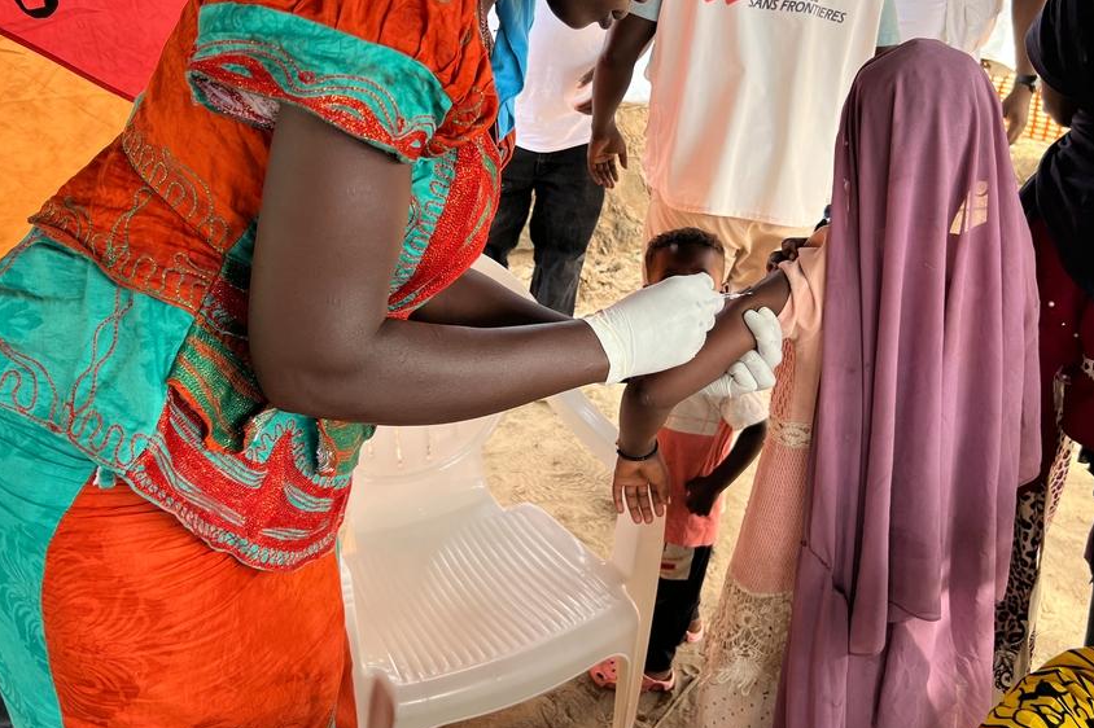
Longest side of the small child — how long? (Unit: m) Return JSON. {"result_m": 0.91}
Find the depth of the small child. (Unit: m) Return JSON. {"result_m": 2.85}
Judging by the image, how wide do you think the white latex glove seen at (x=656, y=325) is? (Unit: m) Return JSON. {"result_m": 0.11}
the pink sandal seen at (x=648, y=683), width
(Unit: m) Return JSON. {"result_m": 0.06}
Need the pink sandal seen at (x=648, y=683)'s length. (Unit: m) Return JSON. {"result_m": 0.19}
